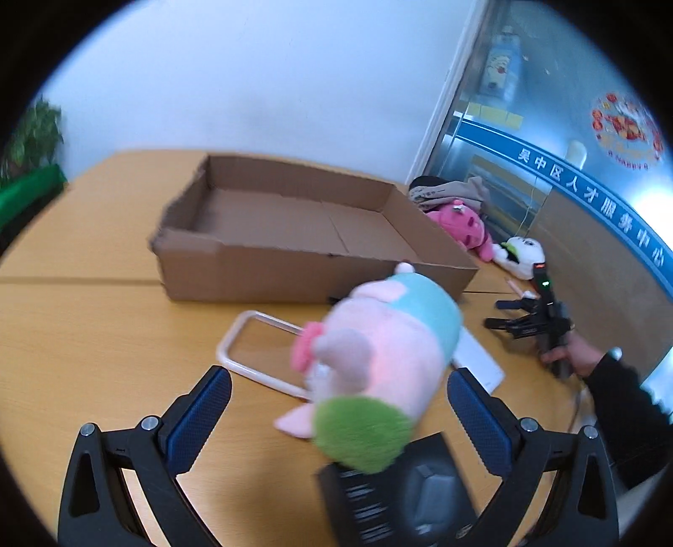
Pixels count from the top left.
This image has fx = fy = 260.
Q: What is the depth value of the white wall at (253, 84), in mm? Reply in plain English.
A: Looking through the camera, the white wall at (253, 84) is about 657 mm away.
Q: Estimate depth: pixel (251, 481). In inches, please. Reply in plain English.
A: Looking through the camera, pixel (251, 481) is about 5.6 in away.
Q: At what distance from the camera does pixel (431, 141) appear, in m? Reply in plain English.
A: The distance between the lens and pixel (431, 141) is 0.980 m.
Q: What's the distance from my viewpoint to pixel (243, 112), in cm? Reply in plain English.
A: From the lens, pixel (243, 112) is about 72.0 cm away.
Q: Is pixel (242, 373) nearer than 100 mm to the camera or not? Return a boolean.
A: false
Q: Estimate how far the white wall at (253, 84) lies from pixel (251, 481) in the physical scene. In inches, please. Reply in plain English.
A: The white wall at (253, 84) lies at a distance from pixel (251, 481) of about 40.5 in.
